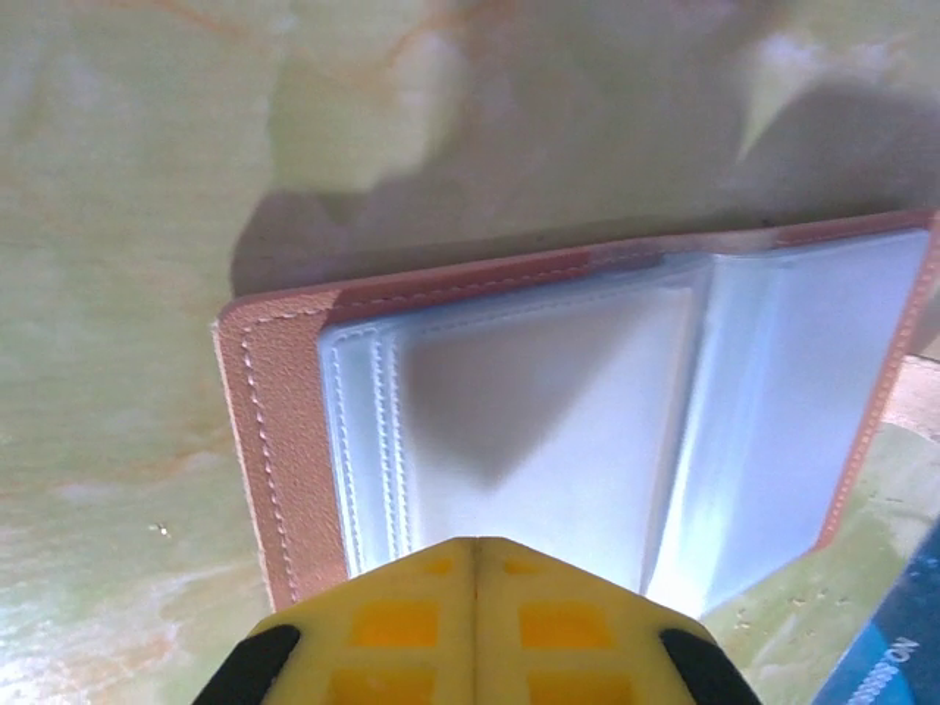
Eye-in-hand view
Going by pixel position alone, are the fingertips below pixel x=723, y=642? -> no
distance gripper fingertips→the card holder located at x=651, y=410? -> 4 cm
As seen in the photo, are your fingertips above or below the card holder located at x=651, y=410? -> below
